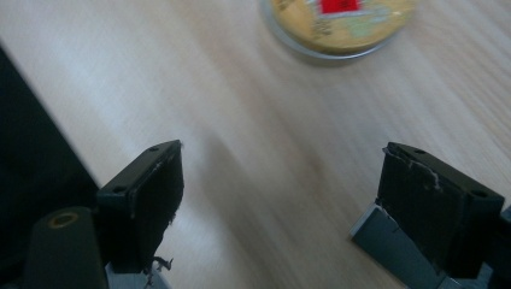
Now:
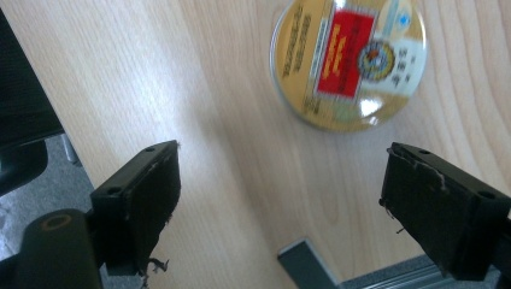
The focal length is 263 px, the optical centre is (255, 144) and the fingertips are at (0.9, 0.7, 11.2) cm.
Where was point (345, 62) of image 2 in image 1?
out of view
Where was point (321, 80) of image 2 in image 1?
[322, 3]
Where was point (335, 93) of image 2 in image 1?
[342, 11]
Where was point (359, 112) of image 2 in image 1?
[375, 20]
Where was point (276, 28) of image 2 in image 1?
out of view
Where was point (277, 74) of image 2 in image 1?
[272, 9]
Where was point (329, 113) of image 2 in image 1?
[343, 31]
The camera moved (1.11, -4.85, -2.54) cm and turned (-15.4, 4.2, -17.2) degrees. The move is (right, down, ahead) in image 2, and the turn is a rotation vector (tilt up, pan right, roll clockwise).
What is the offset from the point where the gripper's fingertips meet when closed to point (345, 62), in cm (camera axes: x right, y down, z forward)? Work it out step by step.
Match in image 1: out of view, so can't triangulate
Estimated depth ~ 11.8 cm
Right of the camera = (x - centre x) * depth / focal length = (345 - 255) * 11.8 / 263 = 4.0 cm
Down from the camera = (y - centre y) * depth / focal length = (62 - 144) * 11.8 / 263 = -3.7 cm
From the fingertips = (right, down, depth) - fingertips = (4.0, -3.7, 11.8) - (0.9, 0.7, 11.2) = (3.1, -4.4, 0.6) cm
Would closing now pinch that exact spot? no
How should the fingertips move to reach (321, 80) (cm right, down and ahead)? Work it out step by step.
Match in image 1: (322, 3)
Lens distortion: small
Without the rotation = (322, 3) rotated by (15.4, -4.2, 17.2) degrees = (370, -69)
Parallax in y = -69 - 80 = -149 px
Pixels from centre = -69 - 144 = -213 px
Depth = (focal length * move down - pixels from centre * move ahead) / parallax = (263 * (-4.85) - (-213) * (-2.54)) / (-149) = (-1275.55 - 541.02) / (-149) = -1816.57 / (-149) = 12.2 cm
Right of the camera = (x - centre x) * depth / focal length = (321 - 255) * 12.2 / 263 = 3.1 cm
Down from the camera = (y - centre y) * depth / focal length = (80 - 144) * 12.2 / 263 = -3.0 cm
From the fingertips = (right, down, depth) - fingertips = (3.1, -3.0, 12.2) - (0.9, 0.7, 11.2) = (2.2, -3.7, 1.0) cm
Would closing now pinch that exact spot? no
